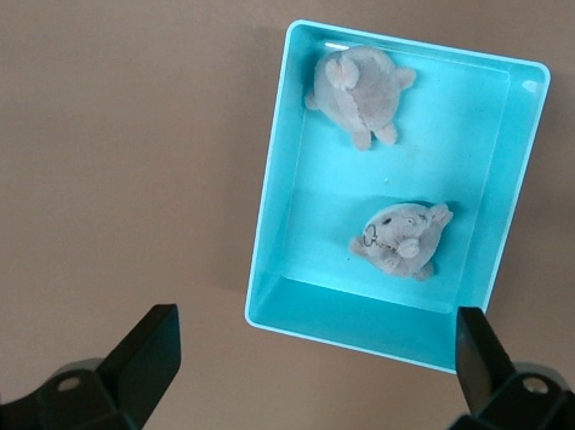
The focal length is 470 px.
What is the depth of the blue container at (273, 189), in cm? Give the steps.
Real size ≈ 24.4 cm
Opposite edges: (265, 176), (511, 221)
Apparent size = √((511 − 265)² + (221 − 176)²) = 250 px
Depth = focal length × real size / apparent size = 470 × 24.4 / 250 = 45.9 cm
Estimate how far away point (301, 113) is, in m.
0.535
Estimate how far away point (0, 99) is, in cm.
59.0
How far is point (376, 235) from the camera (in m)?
0.504
